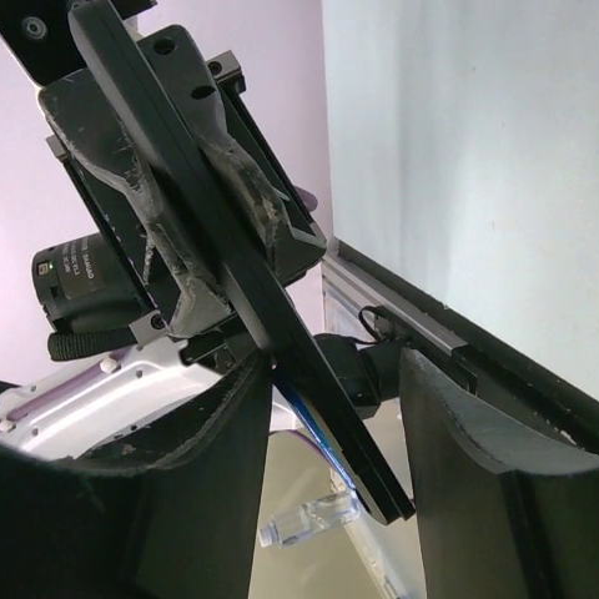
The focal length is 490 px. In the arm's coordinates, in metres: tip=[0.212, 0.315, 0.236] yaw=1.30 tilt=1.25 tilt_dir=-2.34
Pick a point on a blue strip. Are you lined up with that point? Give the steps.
Blue strip: pixel (306, 422)
Where the gripper would land if lowered vertically: right of the picture
Gap right in the picture ≈ 0.016 m (measured parallel to the ground, though from here the point appears left of the landing spot)
Gap up in the picture ≈ -0.009 m
Picture right, in the arm's axes = (cos(yaw), sin(yaw)) = (cos(1.30), sin(1.30)) = (0.267, 0.964)
Picture up, in the arm's axes = (-sin(yaw), cos(yaw)) = (-0.964, 0.267)
Move = gap right × picture right + gap up × picture up = 0.016 × (0.267, 0.964) + (-0.009) × (-0.964, 0.267) = (0.013, 0.013) m
Target = tip + move = (0.212, 0.315) + (0.013, 0.013) = (0.225, 0.328) m
Distance to move = √(0.013² + 0.013²) = 0.018 m
Lined up (within 0.02 m)? 0.018 < 0.02, so yes
